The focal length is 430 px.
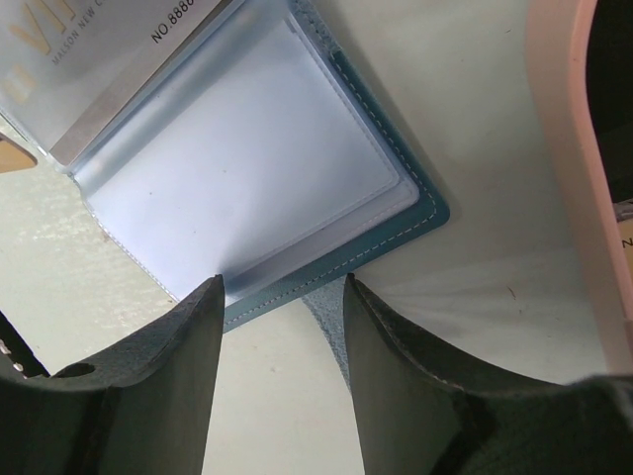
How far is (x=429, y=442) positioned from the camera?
63mm

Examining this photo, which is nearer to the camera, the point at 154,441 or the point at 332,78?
the point at 154,441

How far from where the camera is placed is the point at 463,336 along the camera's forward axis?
0.15 m

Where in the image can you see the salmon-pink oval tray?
(564, 168)

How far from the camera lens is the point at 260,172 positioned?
128 mm

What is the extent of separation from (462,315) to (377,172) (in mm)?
63

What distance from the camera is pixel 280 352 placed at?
17.7 cm

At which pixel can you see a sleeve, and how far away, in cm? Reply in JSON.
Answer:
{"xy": [76, 54], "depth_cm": 11.7}

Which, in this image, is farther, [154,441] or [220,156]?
[220,156]

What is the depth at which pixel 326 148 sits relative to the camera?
0.12 meters

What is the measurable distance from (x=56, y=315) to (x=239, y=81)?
0.15 meters

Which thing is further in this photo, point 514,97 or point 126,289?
point 126,289

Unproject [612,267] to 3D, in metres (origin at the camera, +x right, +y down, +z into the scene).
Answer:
(0.057, 0.006, 0.086)

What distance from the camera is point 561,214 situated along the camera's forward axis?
4.98 inches

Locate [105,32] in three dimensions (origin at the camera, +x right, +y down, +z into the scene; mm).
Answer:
(-58, -57, 113)

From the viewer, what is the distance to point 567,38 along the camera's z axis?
70mm

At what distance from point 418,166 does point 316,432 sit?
0.452ft

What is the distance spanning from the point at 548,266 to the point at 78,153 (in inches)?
6.07

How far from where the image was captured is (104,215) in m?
0.15
